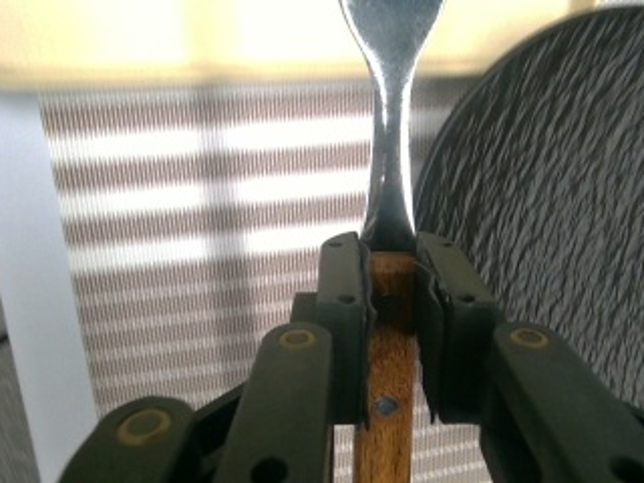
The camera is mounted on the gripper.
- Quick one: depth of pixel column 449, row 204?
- 18.5 cm
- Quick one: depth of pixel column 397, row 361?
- 9.2 cm
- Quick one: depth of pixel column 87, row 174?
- 18.4 cm
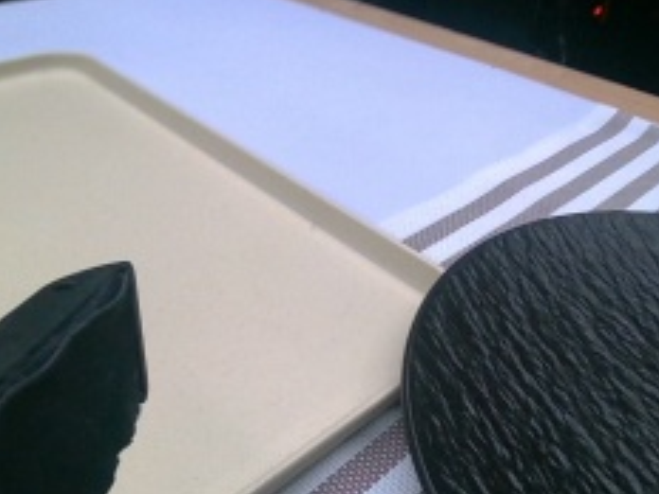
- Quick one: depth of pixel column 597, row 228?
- 25.5 cm
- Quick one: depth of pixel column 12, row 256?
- 27.3 cm
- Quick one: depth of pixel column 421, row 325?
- 20.5 cm
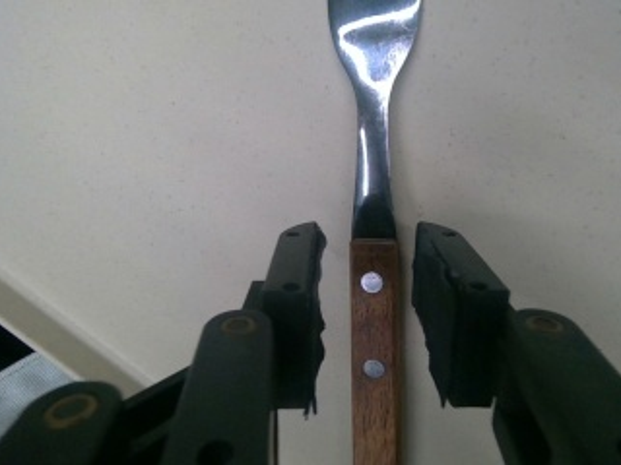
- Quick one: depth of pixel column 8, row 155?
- 16.2 cm
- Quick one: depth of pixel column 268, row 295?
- 7.3 cm
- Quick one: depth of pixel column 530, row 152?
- 10.7 cm
